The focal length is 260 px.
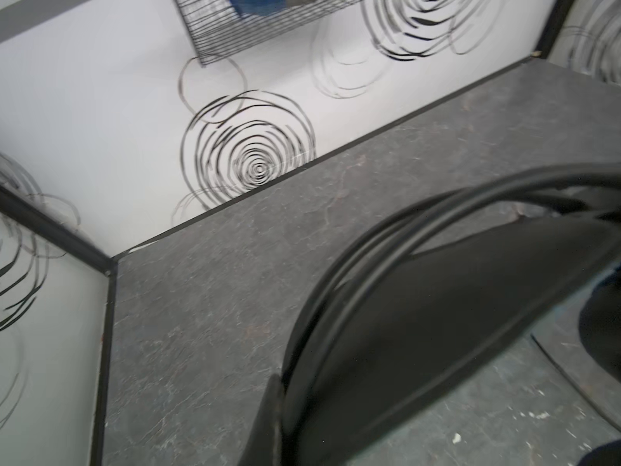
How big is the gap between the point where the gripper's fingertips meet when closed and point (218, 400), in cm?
36.5

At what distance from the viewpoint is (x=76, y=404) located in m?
0.41

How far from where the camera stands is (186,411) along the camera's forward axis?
0.38 meters

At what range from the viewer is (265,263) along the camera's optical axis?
0.50 metres

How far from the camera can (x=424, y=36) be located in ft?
1.89

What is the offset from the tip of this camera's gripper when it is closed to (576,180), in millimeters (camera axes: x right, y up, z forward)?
(83, 66, -13)

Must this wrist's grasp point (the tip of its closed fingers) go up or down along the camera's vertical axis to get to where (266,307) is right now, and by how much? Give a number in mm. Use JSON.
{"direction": "down", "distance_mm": 69}

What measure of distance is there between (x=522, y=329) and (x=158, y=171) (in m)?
0.63

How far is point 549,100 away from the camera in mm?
592

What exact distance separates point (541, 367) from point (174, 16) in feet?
2.25

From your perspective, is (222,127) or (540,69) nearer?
(222,127)

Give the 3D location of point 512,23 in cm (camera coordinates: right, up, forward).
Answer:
(45.5, 44.5, 63.3)

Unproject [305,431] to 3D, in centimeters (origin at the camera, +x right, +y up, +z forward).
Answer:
(-0.2, -4.6, 6.4)

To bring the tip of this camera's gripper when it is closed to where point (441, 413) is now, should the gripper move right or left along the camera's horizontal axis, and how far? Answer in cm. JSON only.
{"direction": "right", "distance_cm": 16.9}

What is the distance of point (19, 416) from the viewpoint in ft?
1.11

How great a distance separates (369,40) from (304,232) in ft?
1.25

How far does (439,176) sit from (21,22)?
2.289 ft

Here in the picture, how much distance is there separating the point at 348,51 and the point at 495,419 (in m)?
0.60

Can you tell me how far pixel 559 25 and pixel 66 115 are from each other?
1.06 meters

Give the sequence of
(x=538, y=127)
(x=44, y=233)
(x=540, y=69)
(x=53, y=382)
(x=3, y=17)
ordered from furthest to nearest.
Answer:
(x=540, y=69)
(x=538, y=127)
(x=44, y=233)
(x=53, y=382)
(x=3, y=17)

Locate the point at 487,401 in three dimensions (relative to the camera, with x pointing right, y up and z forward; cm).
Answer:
(21.5, -19.3, 33.1)

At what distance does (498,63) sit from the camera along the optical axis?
0.69 metres

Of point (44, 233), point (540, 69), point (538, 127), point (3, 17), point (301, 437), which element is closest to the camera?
point (301, 437)

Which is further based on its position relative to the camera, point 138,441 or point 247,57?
point 247,57

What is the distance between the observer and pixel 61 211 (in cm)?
51.3

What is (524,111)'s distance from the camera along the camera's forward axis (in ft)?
1.93
